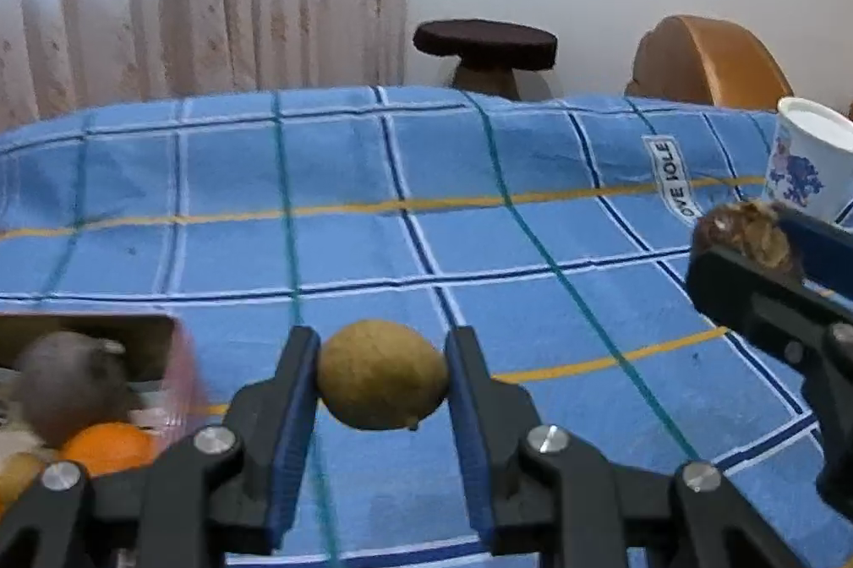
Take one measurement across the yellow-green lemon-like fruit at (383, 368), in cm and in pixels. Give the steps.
True size ≈ 2.4 cm
Edge pixels: (383, 319), (383, 431)
Apparent size = 431 - 319 = 112 px
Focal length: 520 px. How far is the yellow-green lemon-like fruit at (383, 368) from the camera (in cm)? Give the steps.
Depth = focal length · true size / apparent size = 520 · 2.4 / 112 = 11.1 cm
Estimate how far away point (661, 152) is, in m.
0.386
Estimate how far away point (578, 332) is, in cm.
25.4
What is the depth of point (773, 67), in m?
1.075
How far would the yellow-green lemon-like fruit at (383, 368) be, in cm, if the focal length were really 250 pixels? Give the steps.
Depth = focal length · true size / apparent size = 250 · 2.4 / 112 = 5.4 cm
